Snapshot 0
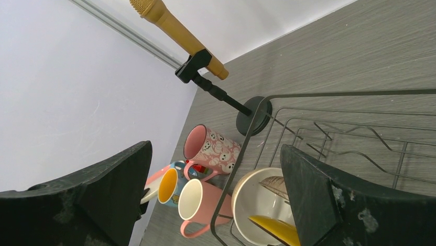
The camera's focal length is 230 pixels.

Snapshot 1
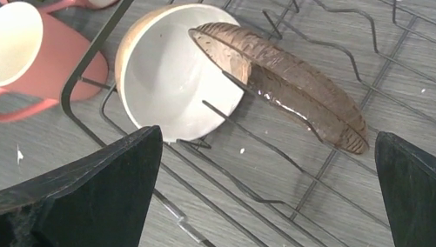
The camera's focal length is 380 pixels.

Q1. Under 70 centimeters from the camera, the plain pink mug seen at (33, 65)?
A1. Yes

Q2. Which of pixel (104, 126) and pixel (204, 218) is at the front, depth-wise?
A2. Pixel (204, 218)

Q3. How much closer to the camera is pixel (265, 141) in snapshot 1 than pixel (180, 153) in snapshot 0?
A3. 45.2 centimeters

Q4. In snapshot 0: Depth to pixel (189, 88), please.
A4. Roughly 101.5 centimeters

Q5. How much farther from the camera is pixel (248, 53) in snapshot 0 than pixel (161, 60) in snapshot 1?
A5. 40.7 centimeters

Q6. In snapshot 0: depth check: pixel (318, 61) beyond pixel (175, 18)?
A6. Yes

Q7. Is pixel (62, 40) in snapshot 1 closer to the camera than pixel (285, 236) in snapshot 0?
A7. No

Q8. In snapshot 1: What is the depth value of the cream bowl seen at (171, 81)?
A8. Roughly 34.9 centimeters

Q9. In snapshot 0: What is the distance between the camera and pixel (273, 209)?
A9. Roughly 37.2 centimeters

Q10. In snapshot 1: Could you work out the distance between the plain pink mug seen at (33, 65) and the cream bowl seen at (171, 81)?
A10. Roughly 12.2 centimeters

